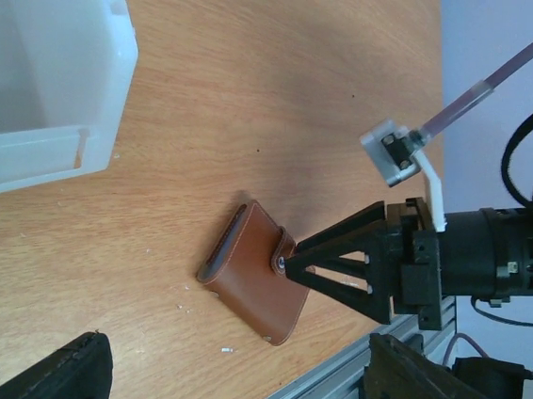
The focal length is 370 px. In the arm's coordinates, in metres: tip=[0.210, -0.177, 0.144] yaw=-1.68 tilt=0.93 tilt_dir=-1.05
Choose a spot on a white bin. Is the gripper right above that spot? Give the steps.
White bin: at (34, 72)
Where the gripper would land: (43, 293)
Error right in the picture ≈ -0.010 m
Error up in the picture ≈ 0.111 m
Picture right, in the arm's axes = (cos(yaw), sin(yaw)) = (cos(-1.68), sin(-1.68)) = (-0.109, -0.994)
Picture up, in the arm's axes = (-sin(yaw), cos(yaw)) = (0.994, -0.109)
Move = error right × picture right + error up × picture up = -0.010 × (-0.109, -0.994) + 0.111 × (0.994, -0.109) = (0.111, -0.002) m
Target = tip + move = (0.210, -0.177) + (0.111, -0.002) = (0.321, -0.179) m
Distance to move = √(0.111² + (-0.002)²) = 0.111 m
Lined up (within 0.02 m)? 0.111 ≥ 0.02, so no
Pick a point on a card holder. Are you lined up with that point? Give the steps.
Card holder: at (243, 270)
Where the gripper would land: (43, 293)
Error right in the picture ≈ 0.130 m
Error up in the picture ≈ 0.006 m
Picture right, in the arm's axes = (cos(yaw), sin(yaw)) = (cos(-1.68), sin(-1.68)) = (-0.109, -0.994)
Picture up, in the arm's axes = (-sin(yaw), cos(yaw)) = (0.994, -0.109)
Move = error right × picture right + error up × picture up = 0.130 × (-0.109, -0.994) + 0.006 × (0.994, -0.109) = (-0.008, -0.130) m
Target = tip + move = (0.210, -0.177) + (-0.008, -0.130) = (0.202, -0.307) m
Distance to move = √((-0.008)² + (-0.130)²) = 0.130 m
Lined up (within 0.02 m)? 0.130 ≥ 0.02, so no
